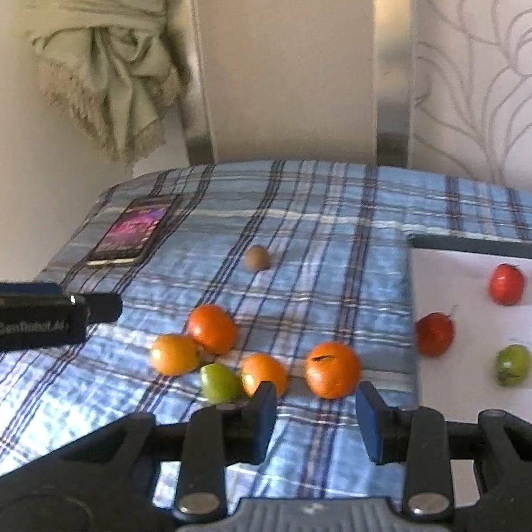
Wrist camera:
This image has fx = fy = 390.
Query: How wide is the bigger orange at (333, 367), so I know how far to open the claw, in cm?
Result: 3.6 cm
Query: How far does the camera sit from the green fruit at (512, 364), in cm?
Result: 23.6 cm
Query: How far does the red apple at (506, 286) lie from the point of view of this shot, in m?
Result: 0.302 m
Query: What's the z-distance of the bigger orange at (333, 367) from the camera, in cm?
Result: 24.7 cm
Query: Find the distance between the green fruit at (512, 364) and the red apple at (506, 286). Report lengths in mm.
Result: 90 mm
